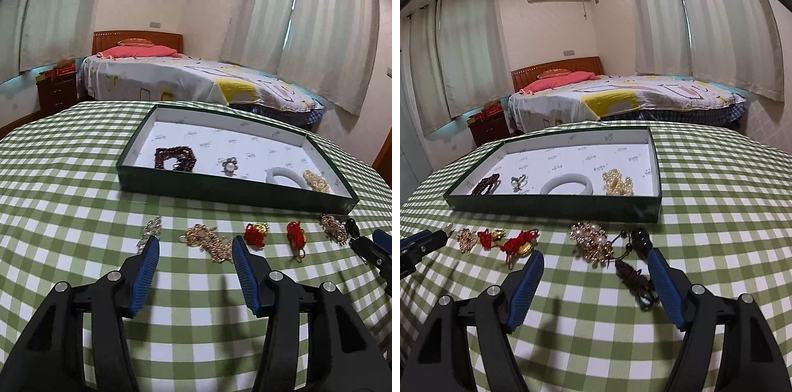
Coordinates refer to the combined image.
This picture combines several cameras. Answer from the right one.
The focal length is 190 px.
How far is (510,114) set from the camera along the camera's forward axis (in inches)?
82.67

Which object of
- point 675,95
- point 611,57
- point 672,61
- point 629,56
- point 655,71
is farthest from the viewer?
point 611,57

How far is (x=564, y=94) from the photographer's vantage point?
670 mm

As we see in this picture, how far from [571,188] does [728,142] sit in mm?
368

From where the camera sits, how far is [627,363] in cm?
8.3

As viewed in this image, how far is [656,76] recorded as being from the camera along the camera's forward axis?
156.2cm

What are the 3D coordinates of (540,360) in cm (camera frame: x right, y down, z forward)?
(-4.0, 11.7, 8.9)

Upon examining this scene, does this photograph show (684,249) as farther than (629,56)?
No

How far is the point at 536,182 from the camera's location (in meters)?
0.276

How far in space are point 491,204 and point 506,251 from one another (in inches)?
3.42

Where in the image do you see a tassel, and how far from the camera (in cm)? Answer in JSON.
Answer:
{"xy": [635, 271], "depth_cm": 13.5}

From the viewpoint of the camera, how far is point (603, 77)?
215.4cm

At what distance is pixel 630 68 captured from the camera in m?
1.988

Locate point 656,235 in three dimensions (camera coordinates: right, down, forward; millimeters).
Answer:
(59, 37, 170)

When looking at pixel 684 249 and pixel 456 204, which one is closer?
pixel 684 249

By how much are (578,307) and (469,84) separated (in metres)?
2.594

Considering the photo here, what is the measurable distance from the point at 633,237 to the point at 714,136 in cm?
35.4

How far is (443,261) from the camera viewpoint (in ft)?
0.553
